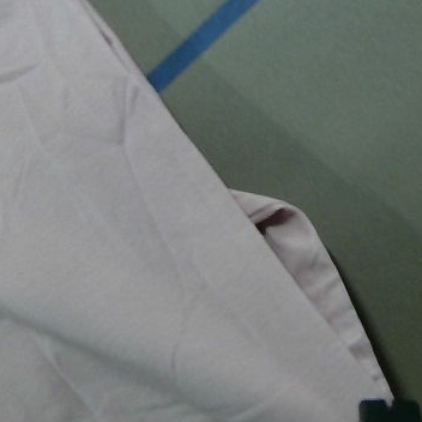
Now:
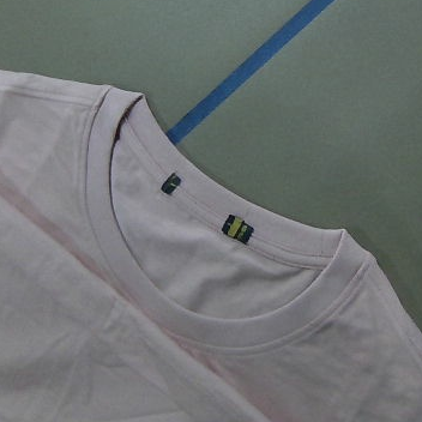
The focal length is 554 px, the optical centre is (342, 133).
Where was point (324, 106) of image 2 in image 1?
[359, 54]
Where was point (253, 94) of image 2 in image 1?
[249, 42]
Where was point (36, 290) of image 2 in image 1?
out of view
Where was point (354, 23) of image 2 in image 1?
out of view
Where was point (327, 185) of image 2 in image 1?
[368, 178]
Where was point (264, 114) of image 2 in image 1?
[266, 71]
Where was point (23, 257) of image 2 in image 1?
out of view
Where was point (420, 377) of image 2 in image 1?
out of view
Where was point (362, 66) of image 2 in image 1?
out of view
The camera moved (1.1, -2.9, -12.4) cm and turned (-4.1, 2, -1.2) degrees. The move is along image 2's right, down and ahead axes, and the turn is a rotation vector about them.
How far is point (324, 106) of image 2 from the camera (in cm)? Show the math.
In image 1: (359, 54)
Lens distortion: small
Without the rotation = (359, 54) rotated by (4.1, -2, 1.2) degrees = (342, 13)
Shift in y = 13 - 106 = -93 px
Pixels from centre = 13 - 133 = -120 px
Depth = (focal length * move down - pixels from centre * move ahead) / shift = (554 * (-2.9) - (-120) * (-12.4)) / (-93) = (-1606.6 - 1488) / (-93) = -3094.6 / (-93) = 33.3 cm
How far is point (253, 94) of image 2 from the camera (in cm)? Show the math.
In image 1: (249, 42)
Lens distortion: small
Without the rotation = (249, 42) rotated by (4.1, -2, 1.2) degrees = (230, -2)
Shift in y = -2 - 94 = -96 px
Pixels from centre = -2 - 133 = -135 px
Depth = (focal length * move down - pixels from centre * move ahead) / shift = (554 * (-2.9) - (-135) * (-12.4)) / (-96) = (-1606.6 - 1674) / (-96) = -3280.6 / (-96) = 34.2 cm
